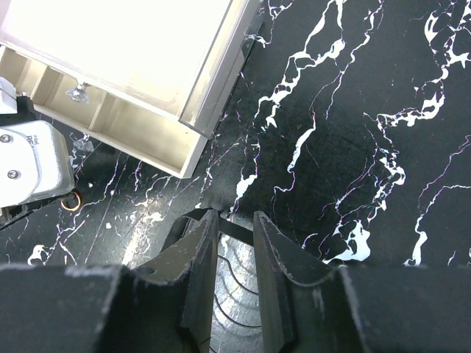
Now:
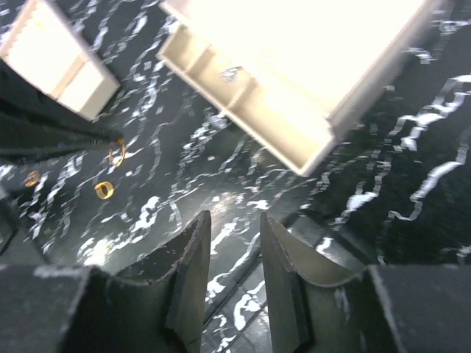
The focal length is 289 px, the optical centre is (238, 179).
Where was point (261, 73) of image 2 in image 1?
[107, 87]
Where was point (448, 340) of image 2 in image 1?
on the gripper
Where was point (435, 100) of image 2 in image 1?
[283, 78]
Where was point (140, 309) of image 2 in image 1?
on the gripper
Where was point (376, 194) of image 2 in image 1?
[256, 175]
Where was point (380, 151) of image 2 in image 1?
[251, 135]
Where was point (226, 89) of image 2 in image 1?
[83, 109]
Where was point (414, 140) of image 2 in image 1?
[273, 118]
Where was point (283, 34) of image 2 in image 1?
[121, 42]
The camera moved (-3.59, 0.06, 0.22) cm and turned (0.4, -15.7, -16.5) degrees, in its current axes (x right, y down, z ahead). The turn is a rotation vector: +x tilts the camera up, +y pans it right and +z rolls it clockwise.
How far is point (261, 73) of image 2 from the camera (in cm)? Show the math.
Match in image 1: (107, 87)
Lens distortion: small
With the camera's turn undone = (107, 87) rotated by (-0.4, 15.7, 16.5) degrees = (221, 75)
Disparity in x = 221 − 261 = -40 px
Pixels from centre = 221 − 238 = -17 px
Depth = (focal length × move right − pixels from centre × move ahead) / disparity = (289 × (-3.59) − (-17) × 0.22) / (-40) = (-1037.51 − (-3.74)) / (-40) = -1033.77 / (-40) = 25.8 cm
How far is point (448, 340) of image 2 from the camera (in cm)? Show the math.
Match in image 1: it moves with the camera, so can't triangulate
Depth by eye ≈ 2.9 cm
